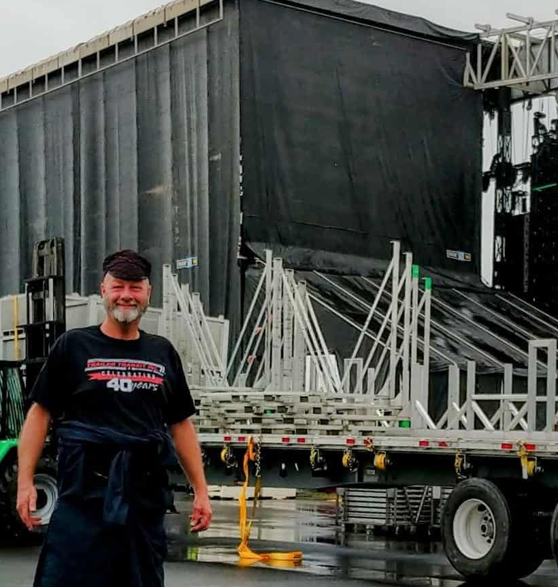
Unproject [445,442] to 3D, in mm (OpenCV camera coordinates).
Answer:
(1649, 1475, 15304)

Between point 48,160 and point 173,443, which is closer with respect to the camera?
point 173,443

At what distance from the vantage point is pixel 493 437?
14753 mm

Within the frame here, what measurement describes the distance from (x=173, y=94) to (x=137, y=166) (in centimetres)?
220

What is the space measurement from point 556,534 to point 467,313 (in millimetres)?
20693

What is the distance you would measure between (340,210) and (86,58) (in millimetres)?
8482

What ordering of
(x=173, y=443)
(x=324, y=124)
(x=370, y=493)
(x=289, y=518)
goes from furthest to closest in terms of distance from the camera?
(x=324, y=124), (x=289, y=518), (x=370, y=493), (x=173, y=443)

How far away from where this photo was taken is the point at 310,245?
34236 millimetres

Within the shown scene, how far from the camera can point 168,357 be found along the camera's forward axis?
5.95 metres

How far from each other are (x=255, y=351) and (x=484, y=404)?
35.7 feet

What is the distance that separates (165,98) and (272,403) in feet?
61.8

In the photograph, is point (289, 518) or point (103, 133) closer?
point (289, 518)

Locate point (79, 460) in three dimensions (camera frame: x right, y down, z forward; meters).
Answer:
(-0.73, 0.61, 5.68)

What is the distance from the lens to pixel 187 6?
115ft

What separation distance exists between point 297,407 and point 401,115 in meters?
19.5

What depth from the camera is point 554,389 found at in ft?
53.0

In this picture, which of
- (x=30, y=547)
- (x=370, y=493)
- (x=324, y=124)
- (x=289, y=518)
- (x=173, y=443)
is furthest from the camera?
(x=324, y=124)

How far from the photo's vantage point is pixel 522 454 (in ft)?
46.9

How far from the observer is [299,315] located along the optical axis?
20.3m

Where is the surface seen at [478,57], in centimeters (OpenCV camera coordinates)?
(497, -587, 3804)

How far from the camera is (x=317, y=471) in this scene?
17.0 m

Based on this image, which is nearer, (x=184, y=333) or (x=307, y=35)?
(x=184, y=333)

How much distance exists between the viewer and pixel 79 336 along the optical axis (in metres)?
5.82
